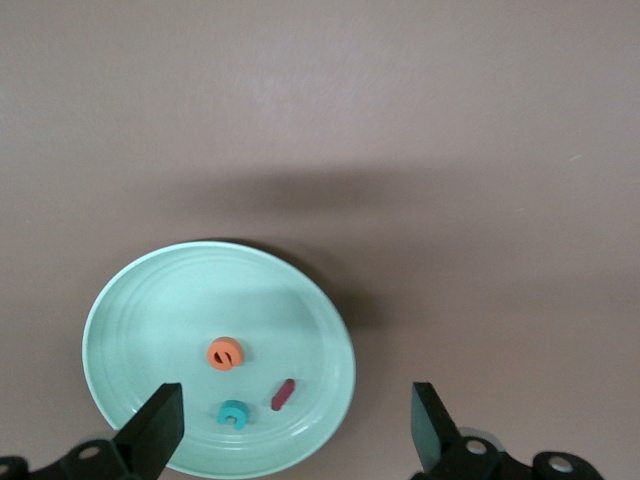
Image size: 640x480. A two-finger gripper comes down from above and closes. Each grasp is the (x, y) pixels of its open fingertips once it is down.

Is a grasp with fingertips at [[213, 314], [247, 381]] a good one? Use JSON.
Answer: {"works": true}

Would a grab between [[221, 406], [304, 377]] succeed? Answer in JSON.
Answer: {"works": false, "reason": "misses"}

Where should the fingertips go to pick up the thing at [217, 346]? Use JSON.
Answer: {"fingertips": [[196, 338], [257, 363]]}

